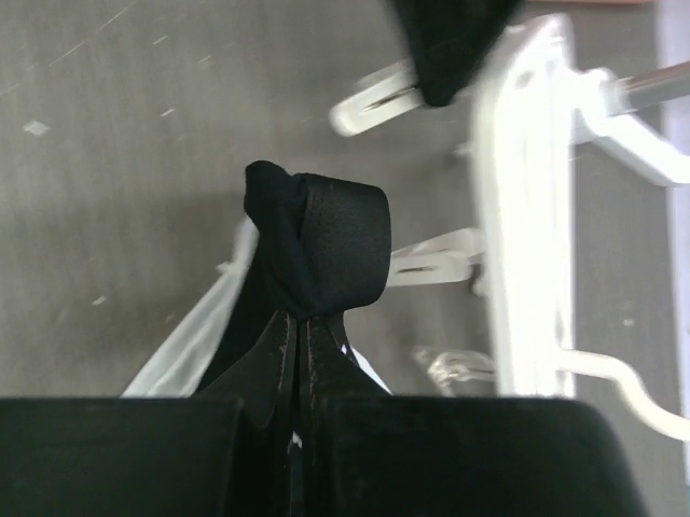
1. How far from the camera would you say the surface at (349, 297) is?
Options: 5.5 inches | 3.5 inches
5.5 inches
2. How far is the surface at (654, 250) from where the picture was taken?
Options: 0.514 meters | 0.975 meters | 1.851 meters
0.514 meters
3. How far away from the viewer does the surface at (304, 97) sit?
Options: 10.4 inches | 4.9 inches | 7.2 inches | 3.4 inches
10.4 inches
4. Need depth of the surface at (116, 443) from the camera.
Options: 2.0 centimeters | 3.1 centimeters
3.1 centimeters
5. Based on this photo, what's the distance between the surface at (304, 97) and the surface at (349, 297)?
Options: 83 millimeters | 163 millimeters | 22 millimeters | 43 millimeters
163 millimeters
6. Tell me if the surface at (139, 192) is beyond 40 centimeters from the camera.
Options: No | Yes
No
